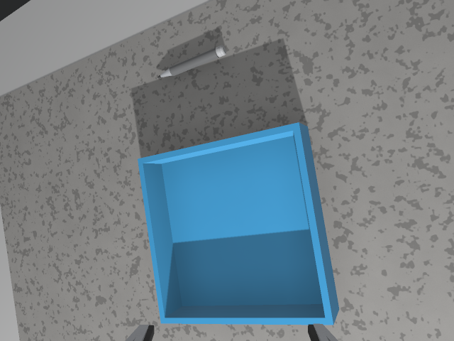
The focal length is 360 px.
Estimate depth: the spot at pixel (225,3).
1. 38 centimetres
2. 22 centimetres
1.
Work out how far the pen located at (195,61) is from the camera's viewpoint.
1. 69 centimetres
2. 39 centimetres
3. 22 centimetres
2.
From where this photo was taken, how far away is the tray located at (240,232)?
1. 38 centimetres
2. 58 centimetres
1.
